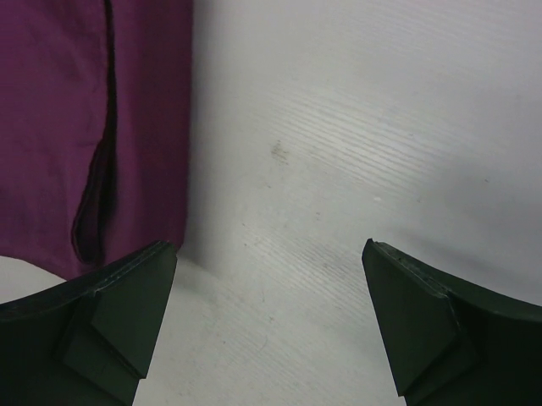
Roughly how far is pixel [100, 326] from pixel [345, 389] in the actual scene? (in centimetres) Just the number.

21.6

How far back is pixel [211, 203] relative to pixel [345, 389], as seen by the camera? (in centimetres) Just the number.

4.1

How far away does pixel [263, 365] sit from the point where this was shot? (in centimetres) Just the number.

27.3

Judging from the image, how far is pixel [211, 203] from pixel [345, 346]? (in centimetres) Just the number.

15.5

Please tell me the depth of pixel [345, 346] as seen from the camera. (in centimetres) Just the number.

24.3

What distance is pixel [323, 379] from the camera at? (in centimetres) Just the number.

25.2

